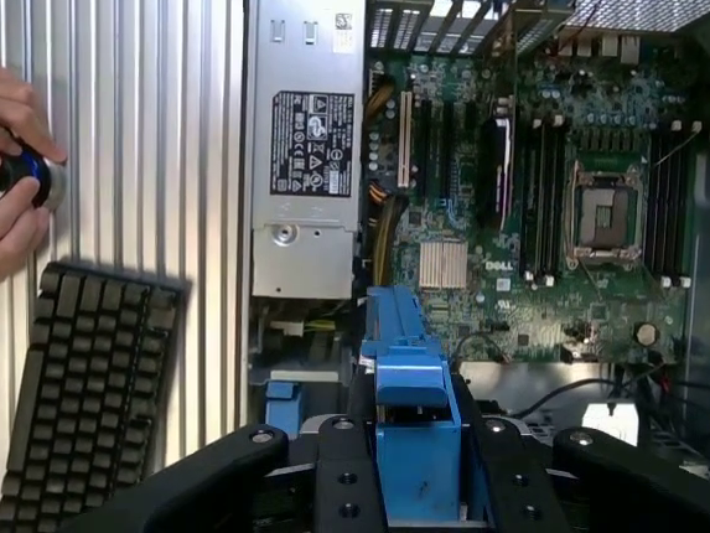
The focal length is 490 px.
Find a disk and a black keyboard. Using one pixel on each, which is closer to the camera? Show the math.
Disk: at (411, 417), depth: about 11.9 cm
Black keyboard: at (86, 396), depth: about 44.4 cm
Depths: 11.9 < 44.4
Closer to the camera: disk
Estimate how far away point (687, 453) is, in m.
0.422
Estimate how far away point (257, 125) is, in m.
0.303
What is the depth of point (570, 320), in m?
0.475
